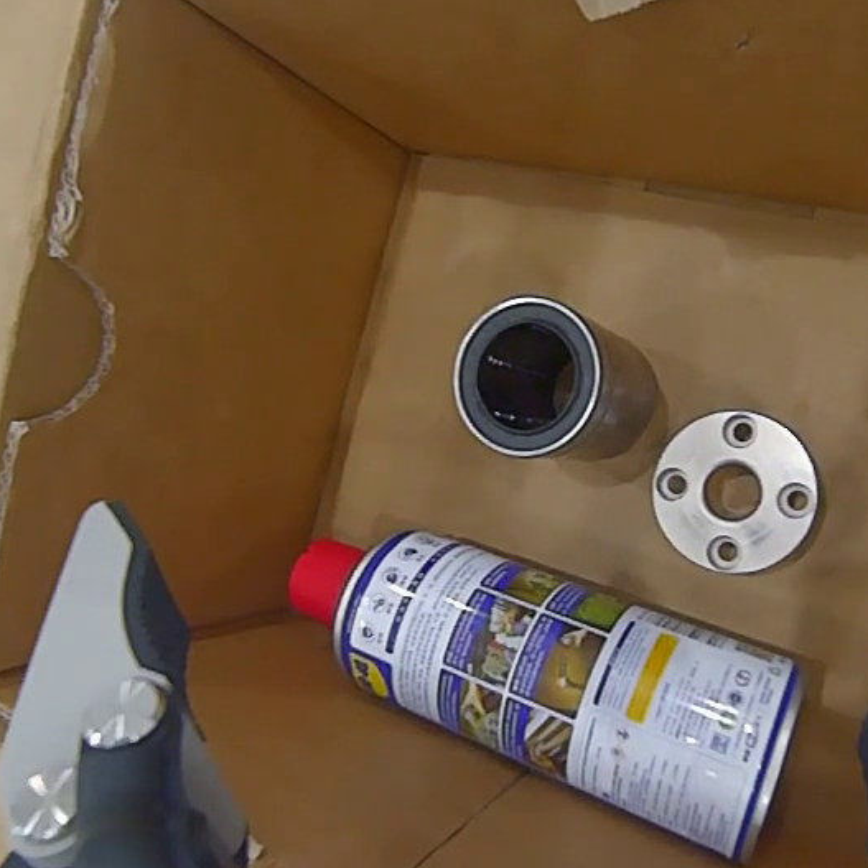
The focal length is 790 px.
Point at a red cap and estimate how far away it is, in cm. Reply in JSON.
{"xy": [322, 569], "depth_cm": 30.6}
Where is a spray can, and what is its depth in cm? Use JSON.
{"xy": [651, 714], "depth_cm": 23.9}
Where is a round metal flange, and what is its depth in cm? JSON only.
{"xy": [732, 490], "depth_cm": 28.1}
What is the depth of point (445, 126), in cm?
29.7
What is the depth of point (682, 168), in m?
0.278
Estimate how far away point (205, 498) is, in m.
0.299
